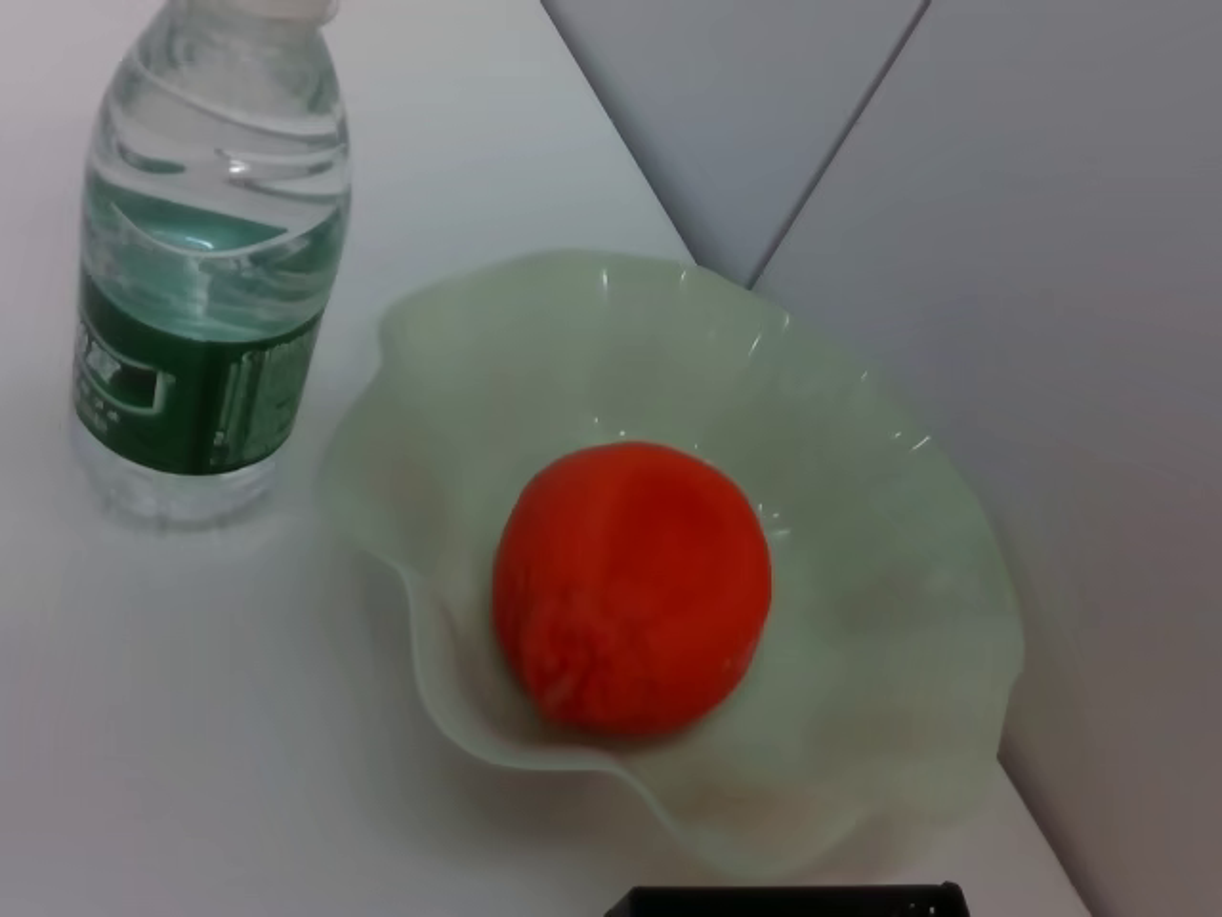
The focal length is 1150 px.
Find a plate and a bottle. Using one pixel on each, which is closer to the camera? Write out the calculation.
Plate: at (867, 499), depth ≈ 39.9 cm
Bottle: at (207, 266), depth ≈ 26.4 cm
Comparison: 26.4 < 39.9
Answer: bottle
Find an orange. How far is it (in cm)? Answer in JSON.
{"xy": [634, 585], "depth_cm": 30.7}
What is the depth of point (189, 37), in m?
0.236
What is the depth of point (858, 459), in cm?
40.4
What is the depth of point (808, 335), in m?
0.418
